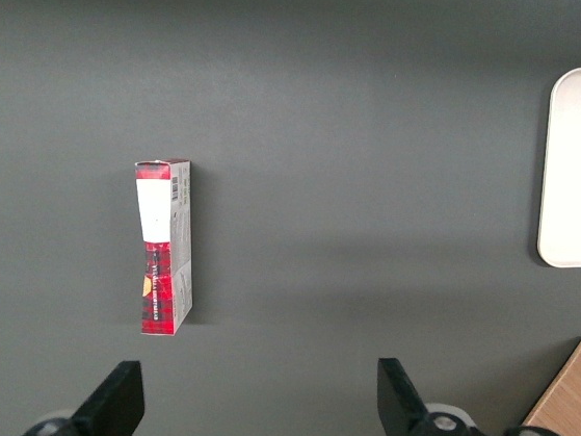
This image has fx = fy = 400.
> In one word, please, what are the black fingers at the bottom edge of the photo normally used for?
Gripping
> Range to pixel column 69, row 81? No need to be exact. Reply in plain English.
I'd say 51 cm.
> The red-and-grey carton seen at column 164, row 246 is how far from the camera? No need to be exact. Reply in plain English.
45 cm.
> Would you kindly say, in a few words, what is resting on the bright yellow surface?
The surface is grey, not yellow.
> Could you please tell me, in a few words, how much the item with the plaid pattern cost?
Can't tell from the photo.
> From this vantage point, how far off is pixel column 37, row 277? No need to be exact. Reply in plain English.
It's 54 cm away.
